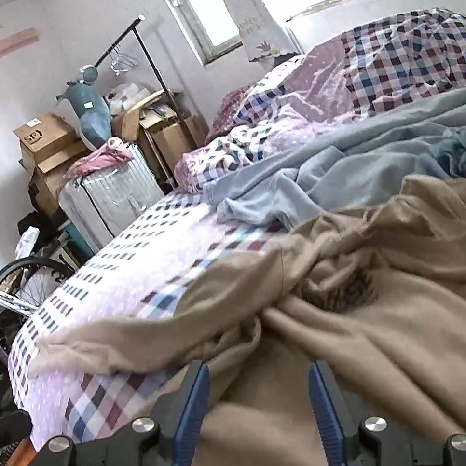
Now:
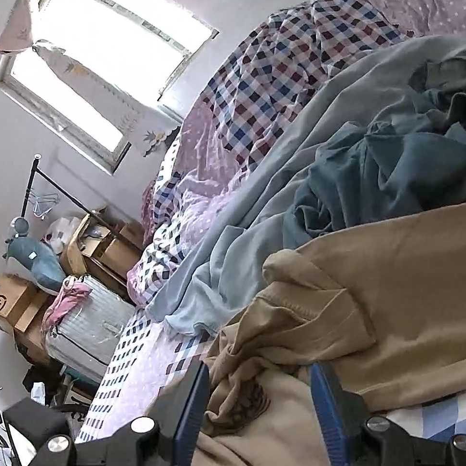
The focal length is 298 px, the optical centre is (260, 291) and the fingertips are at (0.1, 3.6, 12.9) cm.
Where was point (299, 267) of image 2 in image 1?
[444, 192]
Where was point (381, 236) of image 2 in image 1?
out of view
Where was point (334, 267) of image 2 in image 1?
out of view
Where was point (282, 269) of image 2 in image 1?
[427, 187]
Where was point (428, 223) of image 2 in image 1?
out of view
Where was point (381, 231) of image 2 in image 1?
out of view
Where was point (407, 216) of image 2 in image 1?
out of view
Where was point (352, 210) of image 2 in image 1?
out of view
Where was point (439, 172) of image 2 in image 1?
out of view
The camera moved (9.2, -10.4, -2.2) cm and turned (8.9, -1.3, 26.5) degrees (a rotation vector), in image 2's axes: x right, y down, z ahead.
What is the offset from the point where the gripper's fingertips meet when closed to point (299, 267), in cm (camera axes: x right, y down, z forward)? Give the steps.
Match in image 1: (444, 192)
Lens distortion: too large to triangulate
Depth by eye ≈ 26.3 cm
Right of the camera = (x − centre x) × depth ÷ focal length = (299 − 260) × 26.3 ÷ 298 = 3.4 cm
Down from the camera = (y − centre y) × depth ÷ focal length = (267 − 291) × 26.3 ÷ 298 = -2.1 cm
Offset = (right, down, depth) − fingertips = (3.4, -2.1, 26.3) − (0.1, 3.6, 12.9) = (3.3, -5.7, 13.4) cm
Between the fingers? no
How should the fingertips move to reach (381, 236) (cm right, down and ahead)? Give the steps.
Match in image 1: out of view, so can't triangulate
Depth by eye ≈ 20.7 cm
Right of the camera ≈ 9.1 cm
Down from the camera ≈ -4.1 cm
Offset = (right, down, depth) − fingertips = (9.1, -4.1, 20.7) − (0.1, 3.6, 12.9) = (9.0, -7.7, 7.8) cm
Between the fingers? no
